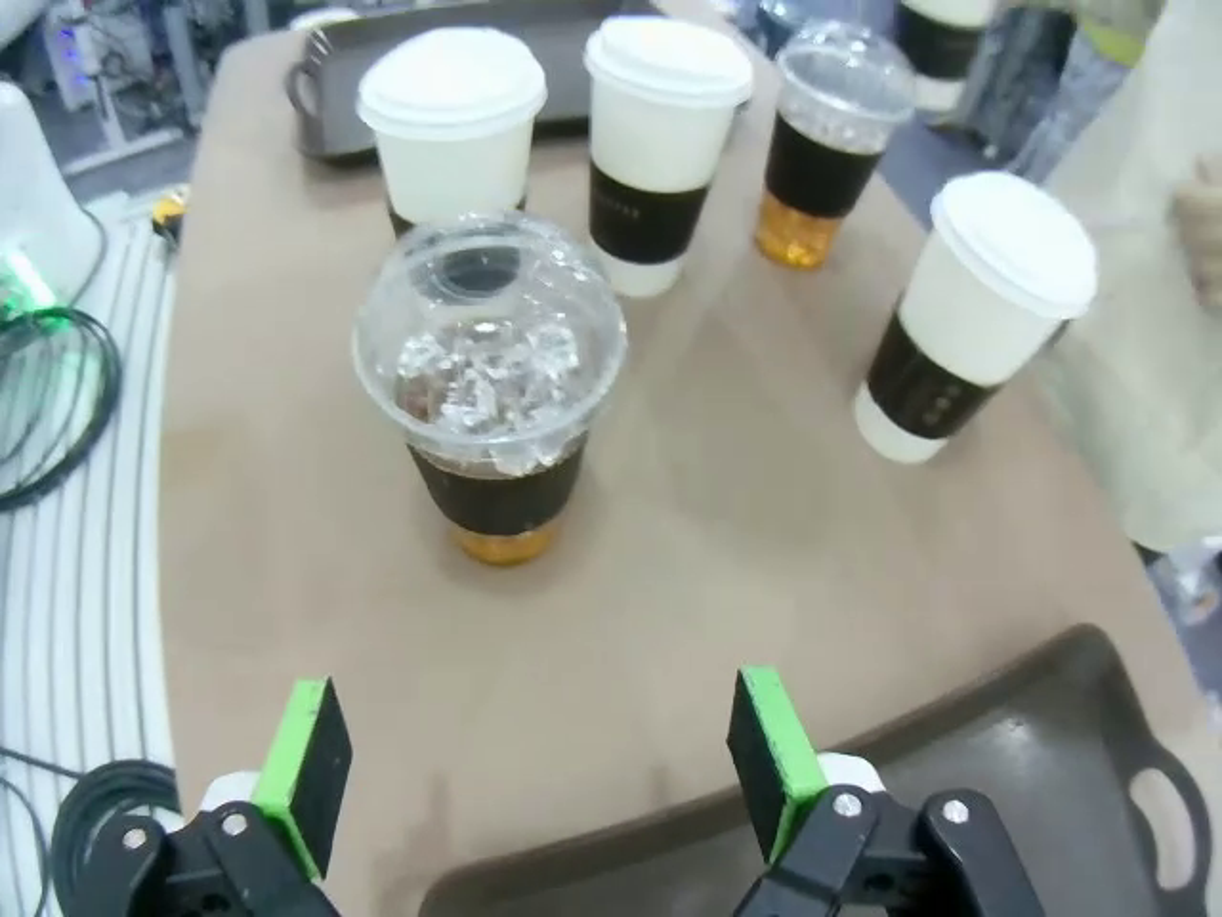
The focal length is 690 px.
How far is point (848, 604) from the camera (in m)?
0.345
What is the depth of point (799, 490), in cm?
37.8
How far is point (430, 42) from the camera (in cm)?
28.7
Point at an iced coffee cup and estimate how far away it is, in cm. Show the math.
Pixel: (489, 339)
Edges: (354, 329), (591, 421)
Span in the image = sqrt((591 - 354)^2 + (421 - 329)^2) = 254 px
Real span: about 8.2 cm
Depth = focal length * real span / span in the image = 690 * 8.2 / 254 = 22.3 cm
